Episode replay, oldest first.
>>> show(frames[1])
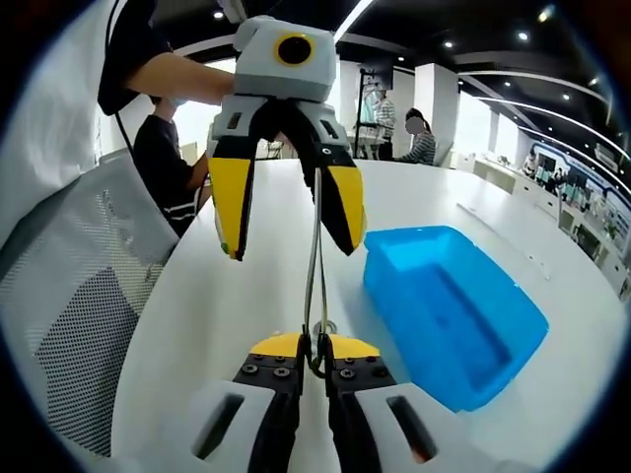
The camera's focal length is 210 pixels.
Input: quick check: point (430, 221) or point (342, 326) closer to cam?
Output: Point (342, 326).
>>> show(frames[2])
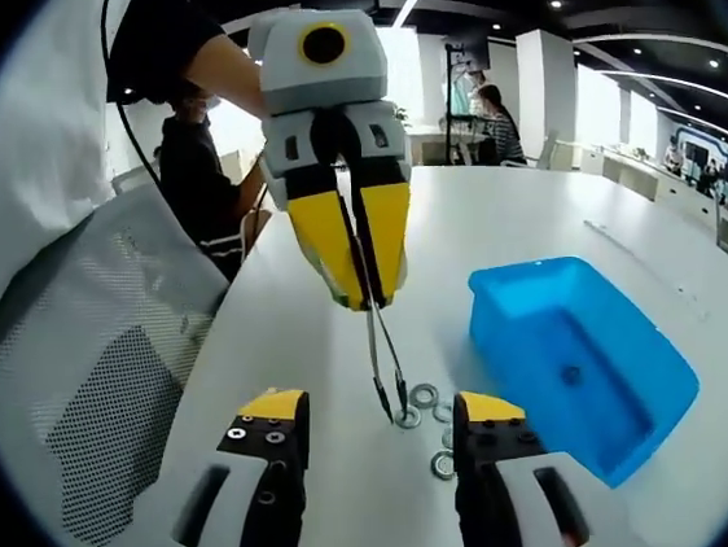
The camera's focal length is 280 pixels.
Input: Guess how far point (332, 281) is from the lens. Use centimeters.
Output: Around 9 centimetres.
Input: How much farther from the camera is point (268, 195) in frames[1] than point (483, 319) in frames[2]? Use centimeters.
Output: 24 centimetres.
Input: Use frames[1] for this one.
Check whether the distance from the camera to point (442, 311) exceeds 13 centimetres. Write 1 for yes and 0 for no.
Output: 1
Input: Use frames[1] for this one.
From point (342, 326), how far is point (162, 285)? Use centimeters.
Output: Around 20 centimetres.
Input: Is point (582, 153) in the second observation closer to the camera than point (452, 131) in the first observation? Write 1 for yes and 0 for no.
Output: 1
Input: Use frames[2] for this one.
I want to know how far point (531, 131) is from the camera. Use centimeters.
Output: Around 316 centimetres.
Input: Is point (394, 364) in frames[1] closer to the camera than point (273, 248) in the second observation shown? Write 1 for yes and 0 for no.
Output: 1
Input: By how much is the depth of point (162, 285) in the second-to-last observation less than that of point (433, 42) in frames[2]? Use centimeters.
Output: 287 centimetres.
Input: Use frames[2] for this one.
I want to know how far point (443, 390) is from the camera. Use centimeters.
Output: Around 16 centimetres.
